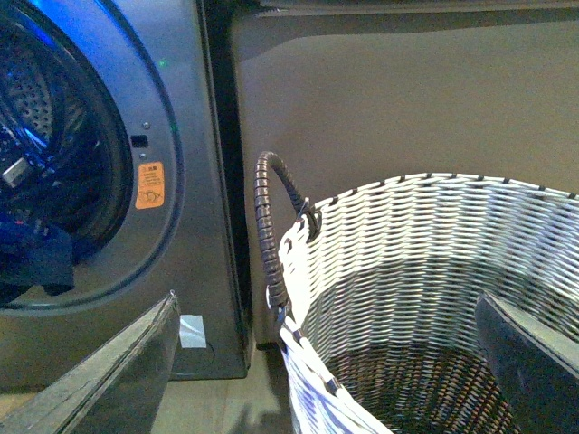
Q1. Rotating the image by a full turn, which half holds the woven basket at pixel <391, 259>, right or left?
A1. right

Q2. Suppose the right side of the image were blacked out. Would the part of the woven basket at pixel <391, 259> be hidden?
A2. yes

